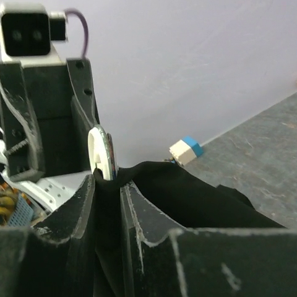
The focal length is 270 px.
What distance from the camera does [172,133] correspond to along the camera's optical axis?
0.769 metres

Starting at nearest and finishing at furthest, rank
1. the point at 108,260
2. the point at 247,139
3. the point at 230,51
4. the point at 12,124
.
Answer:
the point at 108,260
the point at 12,124
the point at 247,139
the point at 230,51

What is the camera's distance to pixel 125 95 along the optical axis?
0.707 meters

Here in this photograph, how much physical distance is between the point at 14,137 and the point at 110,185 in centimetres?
11.6

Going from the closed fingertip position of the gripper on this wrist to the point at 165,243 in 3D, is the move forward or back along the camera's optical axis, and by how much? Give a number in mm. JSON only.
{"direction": "back", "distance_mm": 108}

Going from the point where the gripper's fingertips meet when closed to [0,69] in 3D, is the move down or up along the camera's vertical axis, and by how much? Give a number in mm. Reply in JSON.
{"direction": "up", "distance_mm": 81}

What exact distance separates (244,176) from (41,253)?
0.534 m

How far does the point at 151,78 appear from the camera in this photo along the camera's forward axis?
2.281 feet

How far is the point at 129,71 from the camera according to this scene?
0.681 meters

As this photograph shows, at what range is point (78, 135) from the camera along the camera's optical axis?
21.9 centimetres

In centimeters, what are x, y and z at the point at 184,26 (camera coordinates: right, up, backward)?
(8.4, 29.1, -65.3)

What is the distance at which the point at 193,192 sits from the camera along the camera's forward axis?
0.147 metres

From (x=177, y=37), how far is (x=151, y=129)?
0.244m

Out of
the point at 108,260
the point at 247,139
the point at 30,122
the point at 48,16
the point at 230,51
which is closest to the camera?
the point at 108,260

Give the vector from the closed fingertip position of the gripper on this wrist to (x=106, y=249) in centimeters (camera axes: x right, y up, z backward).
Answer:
(0.3, -3.0, 2.6)

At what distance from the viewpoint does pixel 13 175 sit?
19.8 cm

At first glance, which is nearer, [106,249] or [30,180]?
[106,249]

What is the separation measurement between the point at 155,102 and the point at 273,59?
30.9 centimetres

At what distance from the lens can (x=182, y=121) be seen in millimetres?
756

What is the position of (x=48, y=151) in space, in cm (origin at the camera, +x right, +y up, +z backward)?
(-8.4, -0.3, -21.5)

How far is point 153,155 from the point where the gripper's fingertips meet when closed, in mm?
644

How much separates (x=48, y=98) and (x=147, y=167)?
12.6 cm

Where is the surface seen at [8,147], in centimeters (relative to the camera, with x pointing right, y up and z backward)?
(-11.0, 0.1, -19.7)

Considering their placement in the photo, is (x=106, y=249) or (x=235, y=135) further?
(x=235, y=135)

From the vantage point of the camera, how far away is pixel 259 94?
0.750 m

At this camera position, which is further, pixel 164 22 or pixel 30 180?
pixel 164 22
